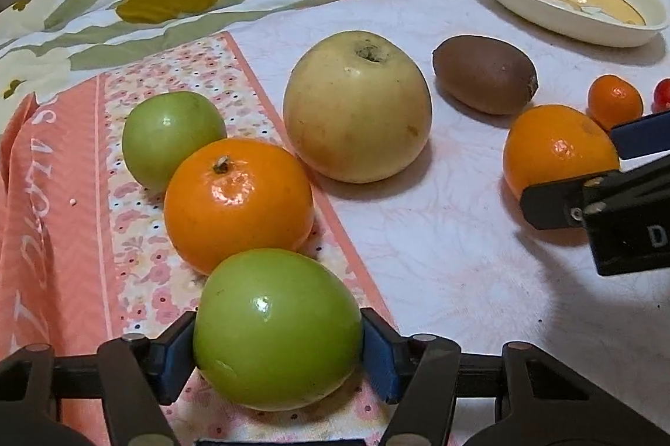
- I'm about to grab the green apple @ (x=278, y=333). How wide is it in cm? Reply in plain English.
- A gripper closing on the green apple @ (x=278, y=333) needs an opening of about 5.1cm.
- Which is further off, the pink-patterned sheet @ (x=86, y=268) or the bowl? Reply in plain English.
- Ranking the pink-patterned sheet @ (x=86, y=268) and the bowl by depth, the farther comes out as the bowl.
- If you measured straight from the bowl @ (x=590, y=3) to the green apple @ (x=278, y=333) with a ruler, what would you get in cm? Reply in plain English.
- Measured point to point, the bowl @ (x=590, y=3) and the green apple @ (x=278, y=333) are 41.4cm apart.
